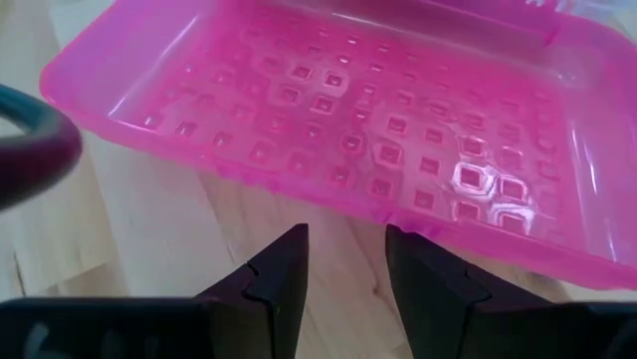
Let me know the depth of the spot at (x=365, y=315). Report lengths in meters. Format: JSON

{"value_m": 0.137}

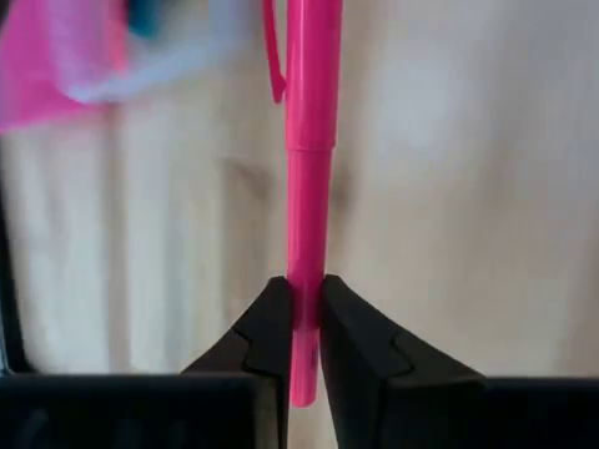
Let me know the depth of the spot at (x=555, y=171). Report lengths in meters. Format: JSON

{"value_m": 0.138}

